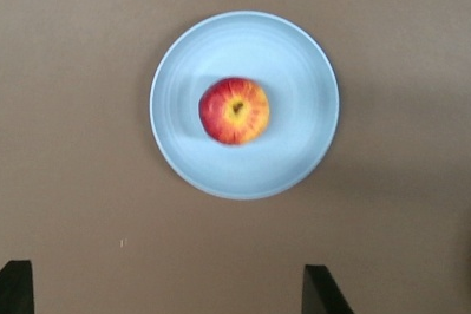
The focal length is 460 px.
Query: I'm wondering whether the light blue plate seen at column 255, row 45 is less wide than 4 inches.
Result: No
